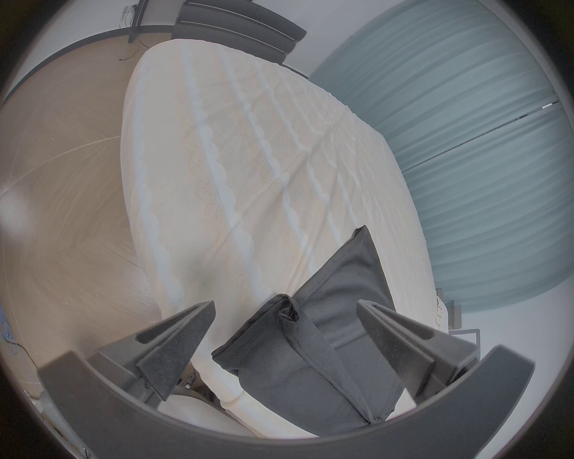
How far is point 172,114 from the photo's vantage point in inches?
5.05

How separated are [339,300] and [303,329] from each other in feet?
0.253

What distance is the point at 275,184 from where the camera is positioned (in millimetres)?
185

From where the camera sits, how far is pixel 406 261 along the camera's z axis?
452mm

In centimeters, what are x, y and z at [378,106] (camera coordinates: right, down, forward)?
(91.5, -121.9, 113.0)

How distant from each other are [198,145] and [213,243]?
10.8 cm

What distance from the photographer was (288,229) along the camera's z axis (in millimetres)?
185

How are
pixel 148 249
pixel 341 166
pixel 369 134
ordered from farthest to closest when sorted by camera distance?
1. pixel 369 134
2. pixel 341 166
3. pixel 148 249

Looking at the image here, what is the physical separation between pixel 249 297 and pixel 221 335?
0.143 ft

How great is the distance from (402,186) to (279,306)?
1034 mm

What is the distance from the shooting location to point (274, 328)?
13.8 centimetres

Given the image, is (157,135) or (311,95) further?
(311,95)

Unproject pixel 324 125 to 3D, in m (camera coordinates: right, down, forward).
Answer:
(0.096, -0.260, 0.333)

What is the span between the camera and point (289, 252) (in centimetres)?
17.8

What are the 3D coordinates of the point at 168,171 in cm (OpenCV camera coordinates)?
(-11.2, -5.6, 12.1)

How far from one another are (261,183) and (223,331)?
0.159 m

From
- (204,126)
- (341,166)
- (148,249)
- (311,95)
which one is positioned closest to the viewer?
(148,249)

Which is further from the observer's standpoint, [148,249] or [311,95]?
[311,95]

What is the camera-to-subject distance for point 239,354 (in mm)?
113

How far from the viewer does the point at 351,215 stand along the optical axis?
284 mm

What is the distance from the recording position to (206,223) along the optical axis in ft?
0.433

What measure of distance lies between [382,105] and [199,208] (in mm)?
1845

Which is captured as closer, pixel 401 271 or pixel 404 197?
pixel 401 271
